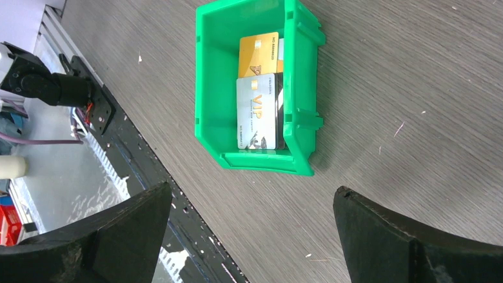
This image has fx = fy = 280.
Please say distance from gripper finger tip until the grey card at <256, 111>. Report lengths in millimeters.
Approximately 193 millimeters.

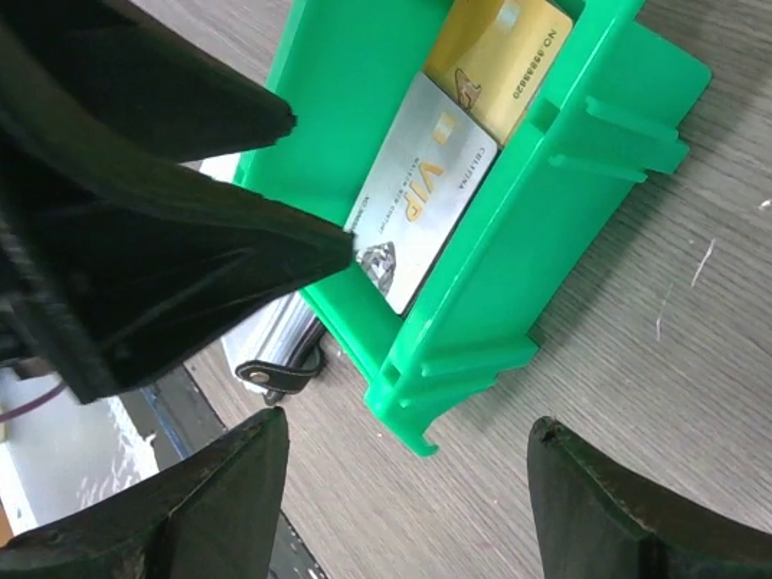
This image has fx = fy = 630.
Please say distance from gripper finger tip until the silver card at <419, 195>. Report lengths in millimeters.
Approximately 133 millimeters.

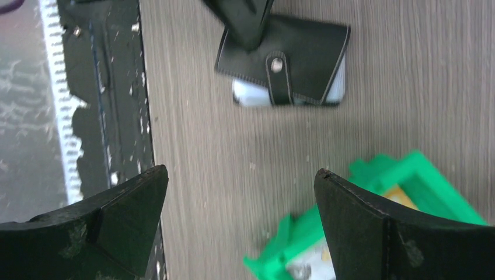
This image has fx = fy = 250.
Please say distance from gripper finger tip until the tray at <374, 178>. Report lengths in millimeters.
Approximately 101 millimeters.

